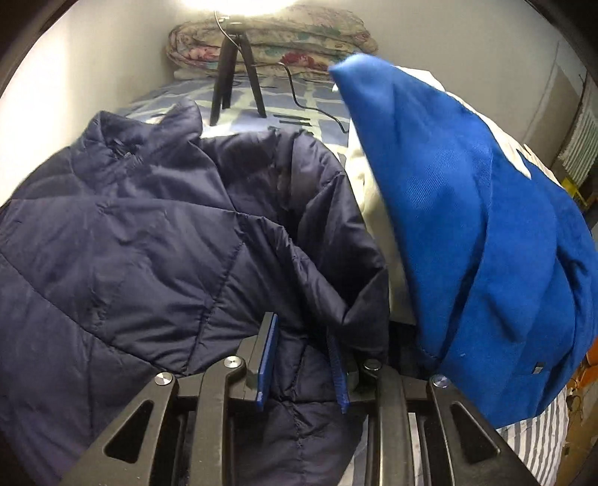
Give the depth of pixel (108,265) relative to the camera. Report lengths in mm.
109 mm
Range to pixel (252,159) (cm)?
14.8 cm
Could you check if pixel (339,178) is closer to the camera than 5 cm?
Nope
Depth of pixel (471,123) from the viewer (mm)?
120 mm
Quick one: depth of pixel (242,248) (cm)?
12.7 cm
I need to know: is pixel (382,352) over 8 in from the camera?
Nope
